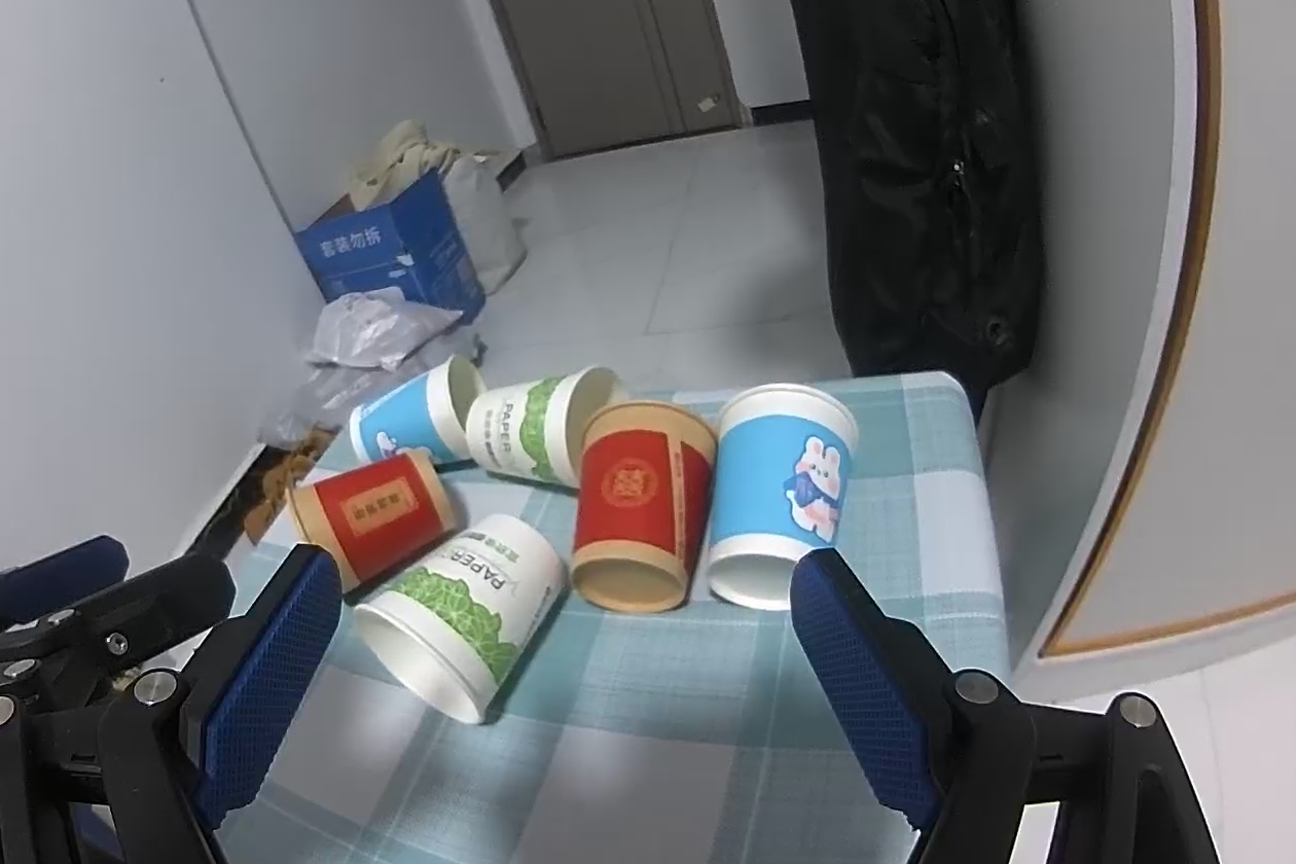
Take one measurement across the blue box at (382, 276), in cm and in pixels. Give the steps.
True size ≈ 33.1 cm
Opposite edges: (332, 299), (462, 241)
Apparent size = √((462 - 332)² + (299 - 241)²) = 142 px
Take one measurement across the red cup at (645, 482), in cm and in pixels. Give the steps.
True size ≈ 9.8 cm
Opposite edges: (632, 612), (654, 402)
Apparent size = √((654 - 632)² + (612 - 402)²) = 211 px
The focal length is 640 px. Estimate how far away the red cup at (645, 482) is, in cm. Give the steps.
Depth = focal length · true size / apparent size = 640 · 9.8 / 211 = 29.7 cm
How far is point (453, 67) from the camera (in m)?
2.072
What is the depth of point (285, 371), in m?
1.283
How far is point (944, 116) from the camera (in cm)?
30.8
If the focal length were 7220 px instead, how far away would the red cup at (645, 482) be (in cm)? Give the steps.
Depth = focal length · true size / apparent size = 7220 · 9.8 / 211 = 335.3 cm
